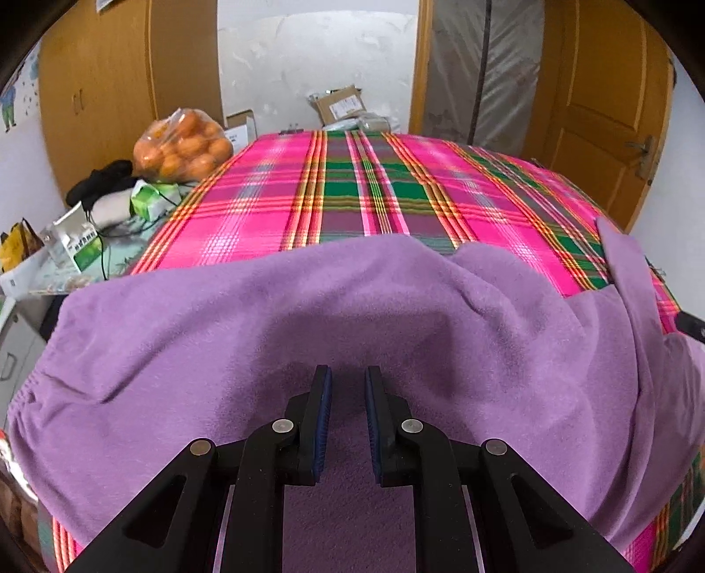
The depth at the spot at [151, 285] is 5.8 inches.
As for the spot at [272, 348] and the spot at [546, 231], the farther away is the spot at [546, 231].
Out of the spot at [436, 380] and the spot at [318, 415], closest to the camera is the spot at [318, 415].
The range from the camera to the spot at [272, 230] is 8.8 inches.
The estimated depth of the spot at [169, 370] from the camera is 4.5 inches.
